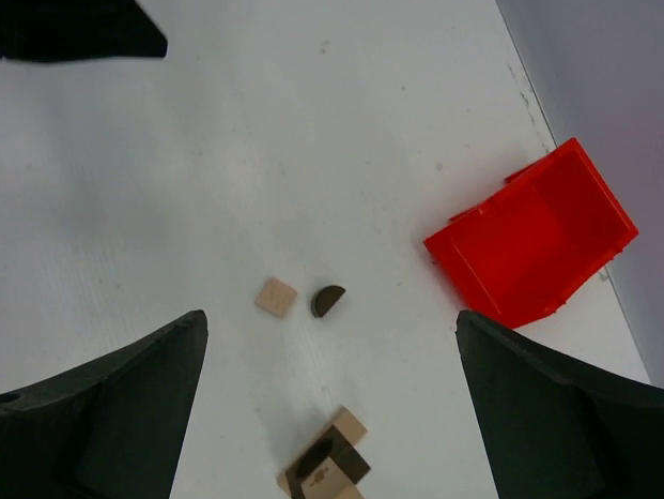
Query: Along the viewing direction, how far away is the point at [191, 75]? I need it in centimeters. Answer in JSON.
Result: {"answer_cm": 43.0}
Query: How far from the camera would you say the point at [624, 122] is? I need it in centimeters. Answer in JSON.
Result: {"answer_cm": 44.8}
Query: Please report the distance between the lens and the point at [619, 250]. I need it in centimeters. Answer in JSON.
Result: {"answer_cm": 42.2}
Query: I'd like the distance from the camera to the point at [303, 36]. I need it in centimeters. Answer in JSON.
Result: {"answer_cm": 46.1}
Query: how far the point at [191, 75] from the point at [405, 372]
I need it in centimeters. Answer in JSON.
Result: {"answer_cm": 37.0}
Query: Looking at this photo, would you say the point at [304, 11] is nearer to the camera than the point at [152, 336]? Answer in JSON.
Result: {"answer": false}
Query: Can you estimate how far the point at [624, 122] is from the point at [152, 336]? I need it in centimeters. Answer in JSON.
Result: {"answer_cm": 52.1}
Query: Report the point-to-point distance between the point at [619, 250] and the point at [303, 36]. I need it in centimeters. Answer in JSON.
Result: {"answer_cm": 40.3}
